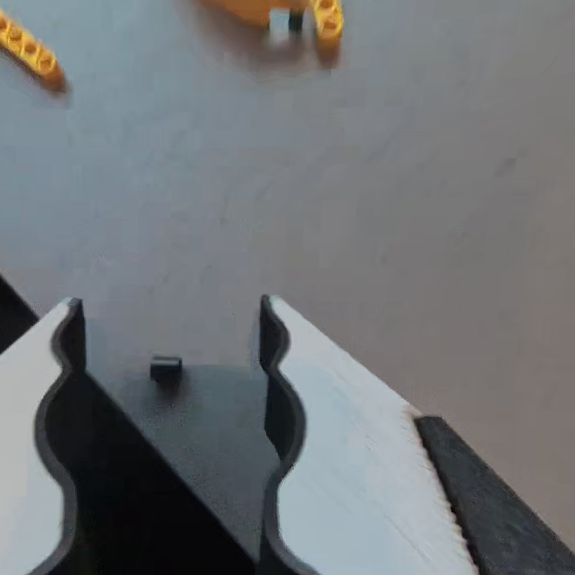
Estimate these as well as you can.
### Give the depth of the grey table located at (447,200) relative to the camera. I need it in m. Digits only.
0.179

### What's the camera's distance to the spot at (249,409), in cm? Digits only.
15.7

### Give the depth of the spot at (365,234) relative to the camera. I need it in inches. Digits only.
6.9

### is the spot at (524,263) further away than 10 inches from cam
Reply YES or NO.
NO.

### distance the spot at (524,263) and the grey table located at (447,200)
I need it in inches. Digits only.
1.1

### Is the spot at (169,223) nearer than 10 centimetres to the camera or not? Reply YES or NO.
NO.

